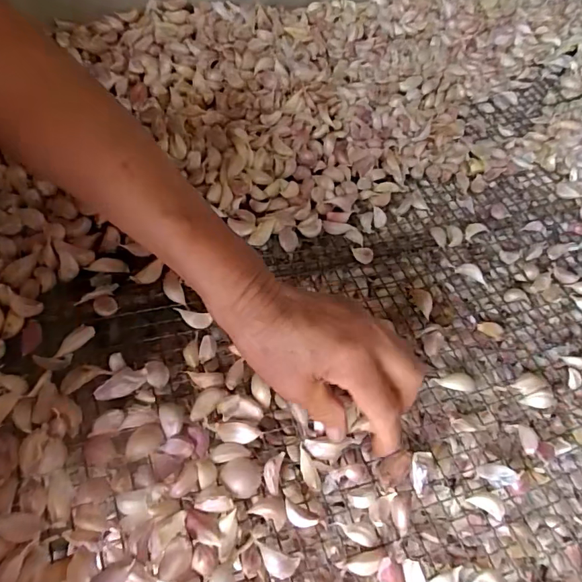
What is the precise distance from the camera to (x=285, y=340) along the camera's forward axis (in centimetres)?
26.1

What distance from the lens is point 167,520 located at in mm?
274

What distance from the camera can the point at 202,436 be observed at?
12.17 inches

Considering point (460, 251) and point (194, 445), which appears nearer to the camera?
point (194, 445)

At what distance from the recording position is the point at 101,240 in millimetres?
384

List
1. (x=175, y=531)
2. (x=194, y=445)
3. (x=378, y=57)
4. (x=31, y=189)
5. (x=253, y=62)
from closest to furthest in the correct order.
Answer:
(x=175, y=531)
(x=194, y=445)
(x=31, y=189)
(x=253, y=62)
(x=378, y=57)

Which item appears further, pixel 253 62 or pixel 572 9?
pixel 572 9

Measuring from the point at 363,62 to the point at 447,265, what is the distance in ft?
0.950

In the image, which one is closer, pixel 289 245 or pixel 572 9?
pixel 289 245

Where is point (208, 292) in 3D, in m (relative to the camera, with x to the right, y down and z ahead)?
(-0.051, 0.001, 0.269)

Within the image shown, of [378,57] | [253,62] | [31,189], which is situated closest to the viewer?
[31,189]

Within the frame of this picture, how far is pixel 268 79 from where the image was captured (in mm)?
496

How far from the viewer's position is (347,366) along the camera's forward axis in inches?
9.93

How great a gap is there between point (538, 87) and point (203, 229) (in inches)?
22.83

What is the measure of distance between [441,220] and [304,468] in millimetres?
306

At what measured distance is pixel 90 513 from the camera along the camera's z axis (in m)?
0.276

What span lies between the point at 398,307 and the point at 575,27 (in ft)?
1.898

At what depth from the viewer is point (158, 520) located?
275mm

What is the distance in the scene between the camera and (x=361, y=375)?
0.839 feet

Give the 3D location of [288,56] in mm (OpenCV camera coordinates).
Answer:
(-3, -278, 522)

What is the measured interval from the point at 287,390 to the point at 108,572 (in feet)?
0.479

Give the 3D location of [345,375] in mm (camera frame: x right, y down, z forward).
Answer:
(31, 49, 254)

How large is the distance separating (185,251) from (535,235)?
39.1 centimetres
